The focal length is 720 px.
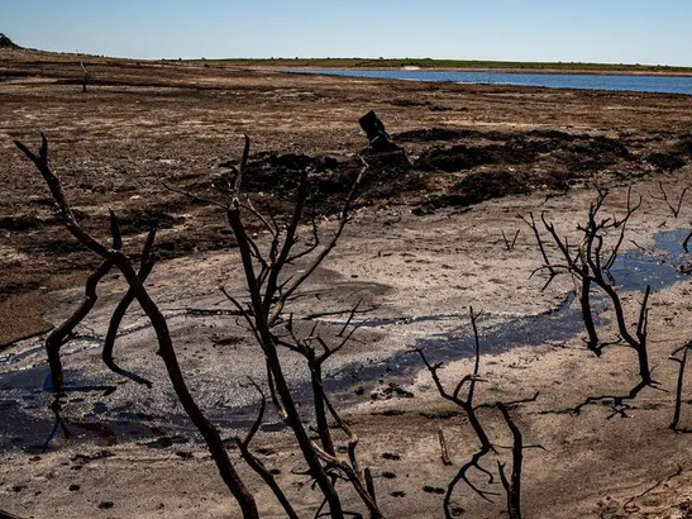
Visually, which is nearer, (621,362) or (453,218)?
(621,362)

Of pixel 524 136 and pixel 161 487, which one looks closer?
pixel 161 487

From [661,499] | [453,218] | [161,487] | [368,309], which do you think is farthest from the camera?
[453,218]

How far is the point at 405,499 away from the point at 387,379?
2.23 metres

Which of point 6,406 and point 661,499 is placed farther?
point 6,406

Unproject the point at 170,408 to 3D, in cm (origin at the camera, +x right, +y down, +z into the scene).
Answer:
(-156, 139, 714)

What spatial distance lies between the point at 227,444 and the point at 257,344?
2.54 metres

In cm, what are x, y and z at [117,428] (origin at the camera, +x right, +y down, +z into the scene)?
(-192, 149, 679)

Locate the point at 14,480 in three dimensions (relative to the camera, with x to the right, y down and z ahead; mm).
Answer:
(-2404, 1675, 5996)

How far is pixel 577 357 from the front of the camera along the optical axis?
7748 mm

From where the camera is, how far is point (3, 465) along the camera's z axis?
6.24m

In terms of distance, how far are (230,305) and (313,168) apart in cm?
735

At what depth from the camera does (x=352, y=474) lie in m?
3.18

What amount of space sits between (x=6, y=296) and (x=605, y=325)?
742 centimetres

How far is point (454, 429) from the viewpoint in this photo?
638cm

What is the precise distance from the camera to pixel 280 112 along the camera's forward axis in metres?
28.7

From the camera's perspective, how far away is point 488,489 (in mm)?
5404

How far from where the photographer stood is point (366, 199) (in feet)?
50.8

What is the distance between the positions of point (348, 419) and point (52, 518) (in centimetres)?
237

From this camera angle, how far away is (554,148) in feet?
65.6

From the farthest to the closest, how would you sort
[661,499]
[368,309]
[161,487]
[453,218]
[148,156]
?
1. [148,156]
2. [453,218]
3. [368,309]
4. [161,487]
5. [661,499]

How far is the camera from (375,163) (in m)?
16.6

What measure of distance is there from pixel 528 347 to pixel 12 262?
7.28 meters
